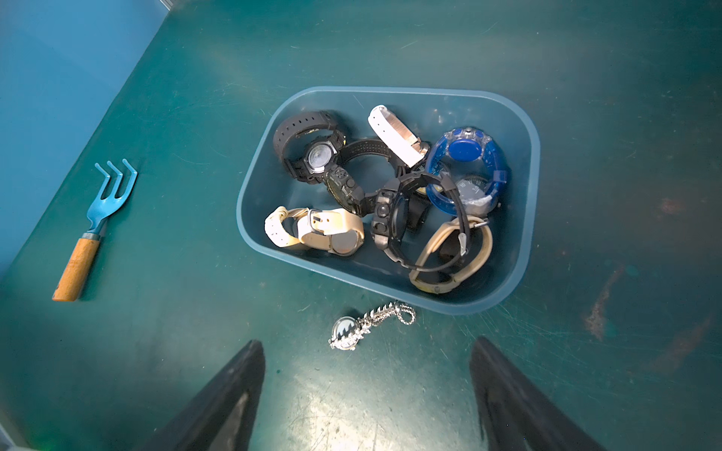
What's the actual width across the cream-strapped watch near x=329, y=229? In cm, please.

3.5

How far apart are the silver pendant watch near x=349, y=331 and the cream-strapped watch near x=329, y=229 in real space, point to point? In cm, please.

9.0

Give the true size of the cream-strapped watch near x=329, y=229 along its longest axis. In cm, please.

9.0

